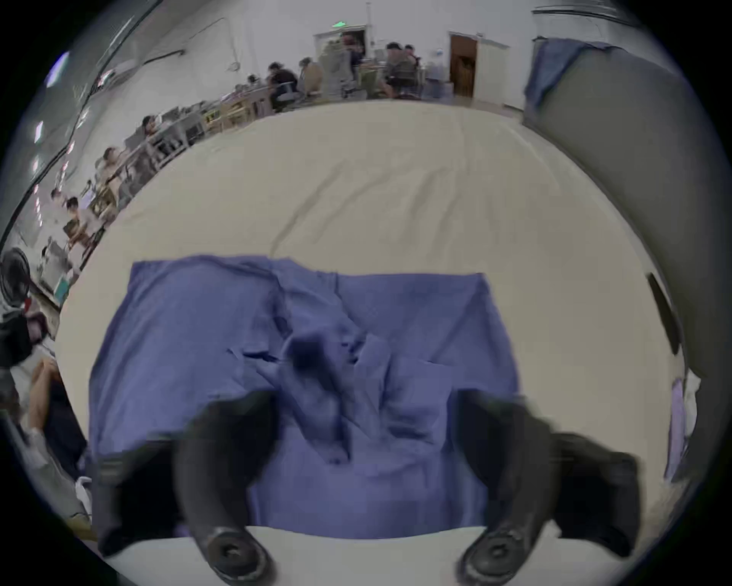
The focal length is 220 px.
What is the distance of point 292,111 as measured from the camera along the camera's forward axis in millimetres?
804

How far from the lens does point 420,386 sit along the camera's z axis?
0.537 ft

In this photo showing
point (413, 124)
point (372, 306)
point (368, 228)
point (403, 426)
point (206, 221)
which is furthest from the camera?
point (413, 124)

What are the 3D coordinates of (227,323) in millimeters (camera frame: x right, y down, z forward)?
(-135, 29, 182)

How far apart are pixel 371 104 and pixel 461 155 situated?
0.678m

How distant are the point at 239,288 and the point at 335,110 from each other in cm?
86.3

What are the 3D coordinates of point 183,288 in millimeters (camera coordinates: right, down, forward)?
(-233, -6, 213)

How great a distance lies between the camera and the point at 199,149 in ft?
2.314

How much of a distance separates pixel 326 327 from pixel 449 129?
604mm

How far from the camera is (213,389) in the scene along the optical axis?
0.592 feet

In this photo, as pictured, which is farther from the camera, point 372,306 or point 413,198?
point 413,198

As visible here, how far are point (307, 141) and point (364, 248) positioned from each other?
423 mm

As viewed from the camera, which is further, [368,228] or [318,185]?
[318,185]

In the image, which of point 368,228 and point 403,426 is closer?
point 403,426

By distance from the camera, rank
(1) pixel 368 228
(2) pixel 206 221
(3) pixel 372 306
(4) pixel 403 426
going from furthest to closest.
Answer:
(2) pixel 206 221 → (1) pixel 368 228 → (3) pixel 372 306 → (4) pixel 403 426

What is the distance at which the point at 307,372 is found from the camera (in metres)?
0.170

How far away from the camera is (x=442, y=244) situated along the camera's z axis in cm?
21.7

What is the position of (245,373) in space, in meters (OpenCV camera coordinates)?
(-0.117, 0.078, 0.181)

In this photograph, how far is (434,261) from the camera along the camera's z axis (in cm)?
20.7

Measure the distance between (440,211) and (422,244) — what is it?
0.067m

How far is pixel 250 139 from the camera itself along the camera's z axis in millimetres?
570

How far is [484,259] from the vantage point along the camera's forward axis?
0.203m

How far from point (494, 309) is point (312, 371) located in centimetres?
16.5
